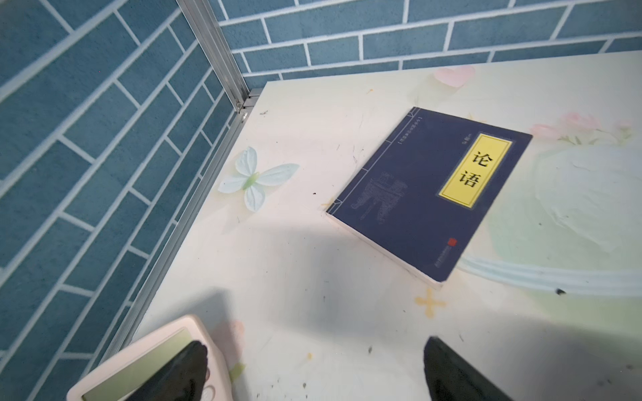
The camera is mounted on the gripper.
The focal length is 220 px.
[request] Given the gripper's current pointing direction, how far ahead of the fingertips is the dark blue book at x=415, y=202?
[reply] about 14.4 centimetres
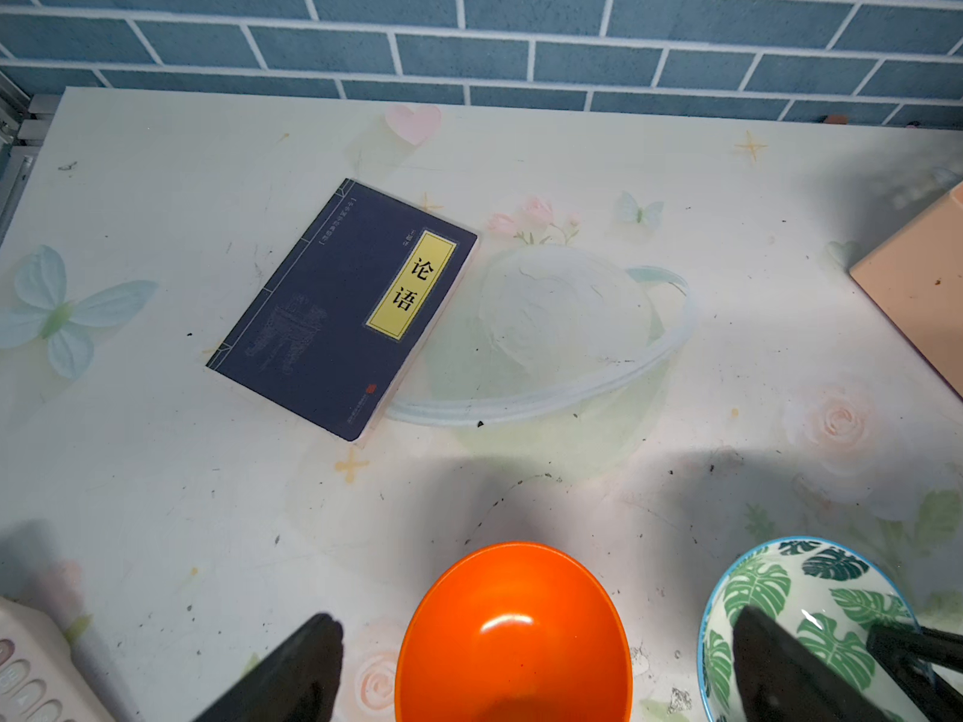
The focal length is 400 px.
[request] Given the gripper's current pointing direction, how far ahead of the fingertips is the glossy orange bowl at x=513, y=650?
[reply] about 8.9 centimetres
